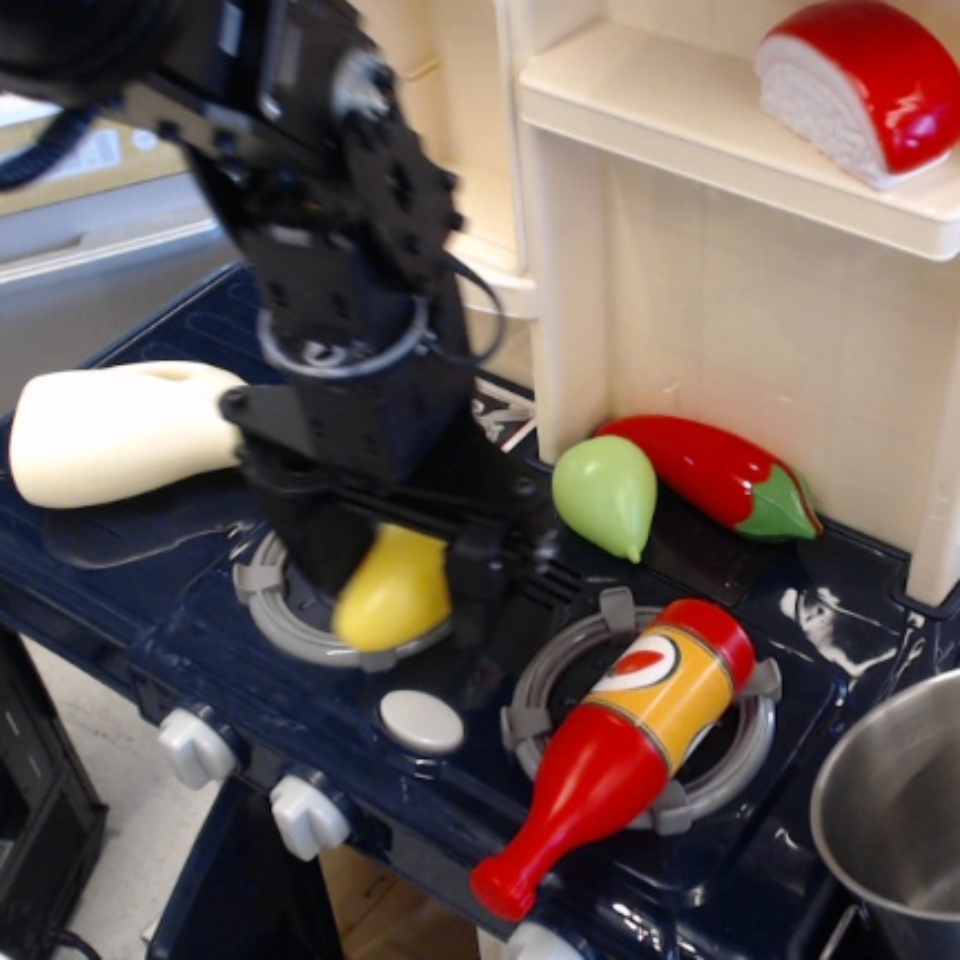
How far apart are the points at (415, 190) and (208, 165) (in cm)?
4.6
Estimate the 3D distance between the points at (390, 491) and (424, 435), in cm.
2.4
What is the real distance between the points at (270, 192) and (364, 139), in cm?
4.2
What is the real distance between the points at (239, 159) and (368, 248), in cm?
3.9
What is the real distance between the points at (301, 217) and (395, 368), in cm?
4.9
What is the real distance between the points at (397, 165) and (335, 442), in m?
0.085
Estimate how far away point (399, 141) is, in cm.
30.6
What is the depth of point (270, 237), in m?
0.312
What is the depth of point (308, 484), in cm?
39.7
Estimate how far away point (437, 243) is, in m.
0.339
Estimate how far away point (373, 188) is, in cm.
29.7
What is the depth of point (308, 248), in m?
0.311
